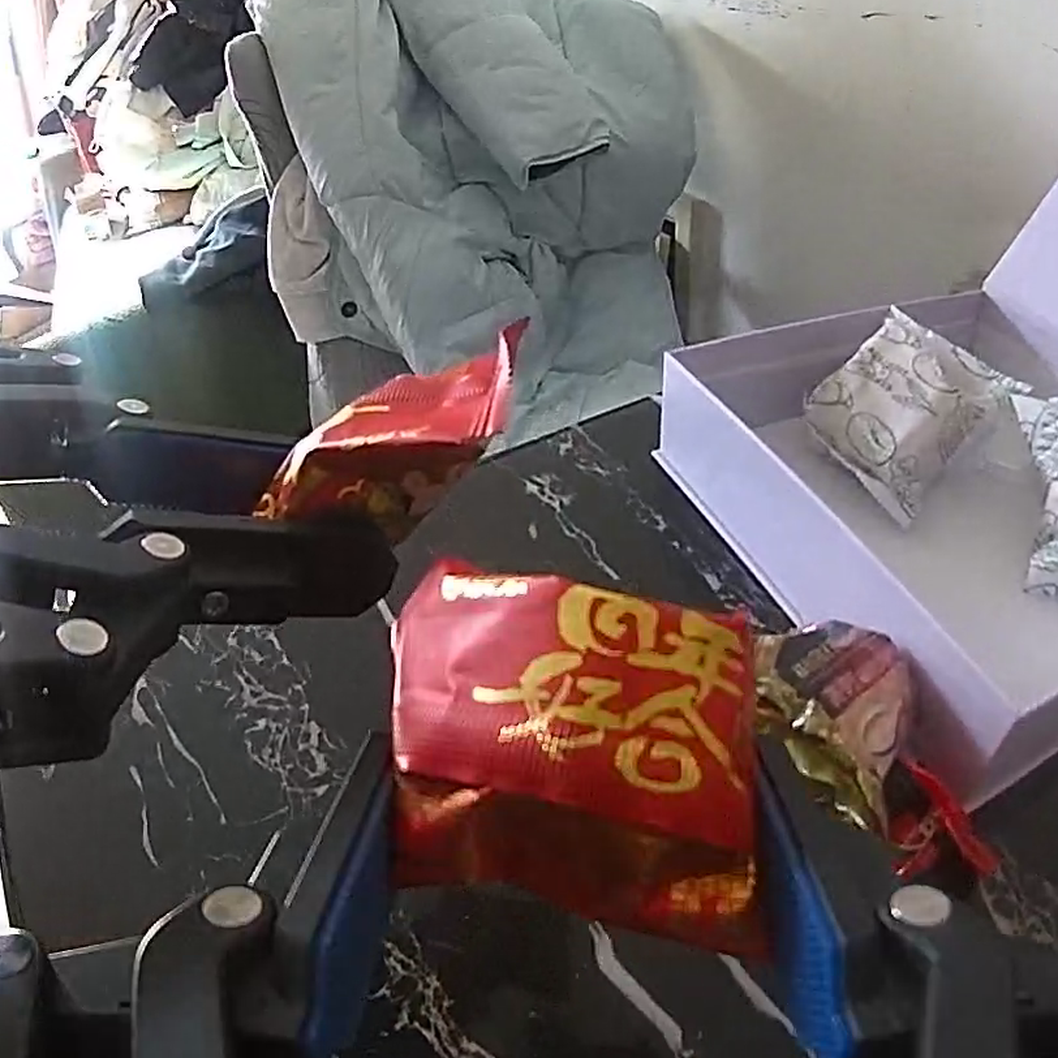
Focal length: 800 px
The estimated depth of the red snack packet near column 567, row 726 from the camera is 9.5 cm.
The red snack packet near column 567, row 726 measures 4.9 cm across.
